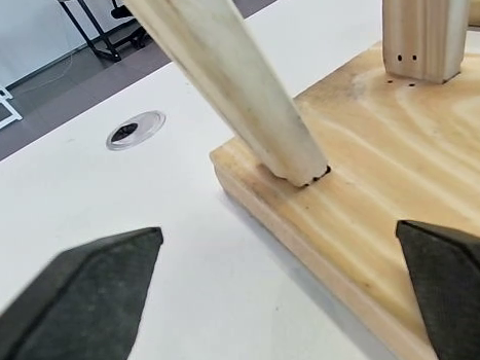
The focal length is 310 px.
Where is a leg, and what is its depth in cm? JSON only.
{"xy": [195, 22], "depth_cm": 9.3}
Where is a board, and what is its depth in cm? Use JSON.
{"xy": [469, 153], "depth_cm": 13.3}
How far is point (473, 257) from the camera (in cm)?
6.4
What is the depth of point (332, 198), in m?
0.140
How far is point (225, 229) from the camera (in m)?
0.191
